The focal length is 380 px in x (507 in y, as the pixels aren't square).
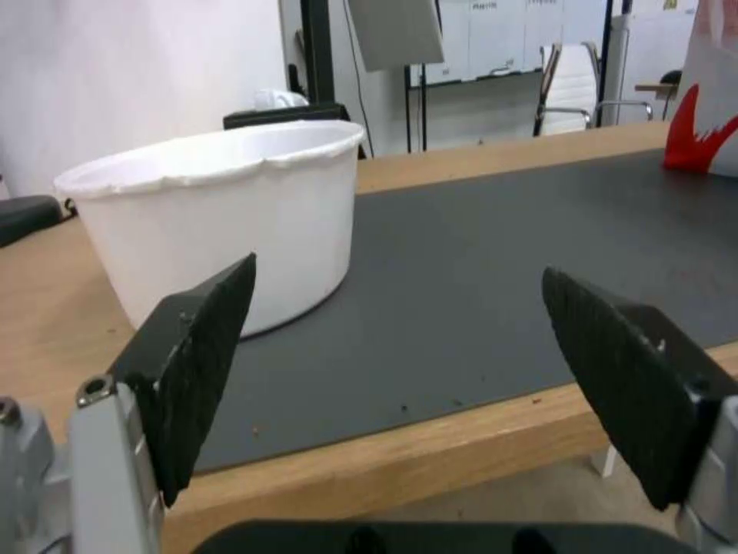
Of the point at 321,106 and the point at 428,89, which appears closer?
the point at 321,106

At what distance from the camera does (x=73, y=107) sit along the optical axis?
692 millimetres

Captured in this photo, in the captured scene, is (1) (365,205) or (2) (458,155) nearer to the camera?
(1) (365,205)

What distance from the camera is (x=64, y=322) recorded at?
31.6 cm

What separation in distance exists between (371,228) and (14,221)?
20.52 inches

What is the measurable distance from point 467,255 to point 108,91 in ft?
2.369

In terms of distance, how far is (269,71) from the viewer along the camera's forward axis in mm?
738

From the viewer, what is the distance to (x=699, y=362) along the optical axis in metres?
0.076

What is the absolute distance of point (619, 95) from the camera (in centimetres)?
309.5

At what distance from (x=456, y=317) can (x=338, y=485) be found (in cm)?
12.6

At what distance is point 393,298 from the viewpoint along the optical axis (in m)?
0.296

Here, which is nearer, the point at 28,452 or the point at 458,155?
the point at 28,452

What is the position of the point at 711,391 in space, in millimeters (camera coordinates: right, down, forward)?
(65, 16, 70)

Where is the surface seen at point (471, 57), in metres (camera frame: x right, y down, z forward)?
(0.778, -1.244, 2.792)

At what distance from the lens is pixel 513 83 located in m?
3.101

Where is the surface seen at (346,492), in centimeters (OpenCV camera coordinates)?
(-1.1, 8.1, 18.7)

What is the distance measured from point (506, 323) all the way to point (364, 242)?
0.582ft

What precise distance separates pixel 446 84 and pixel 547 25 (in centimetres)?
88.6

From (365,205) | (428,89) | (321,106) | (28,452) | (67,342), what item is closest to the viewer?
(28,452)

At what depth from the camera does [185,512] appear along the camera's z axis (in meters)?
0.174

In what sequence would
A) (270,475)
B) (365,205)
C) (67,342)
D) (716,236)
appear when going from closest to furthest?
(270,475) < (67,342) < (716,236) < (365,205)

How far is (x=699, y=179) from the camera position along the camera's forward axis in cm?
48.0

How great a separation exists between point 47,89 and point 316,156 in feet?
2.420
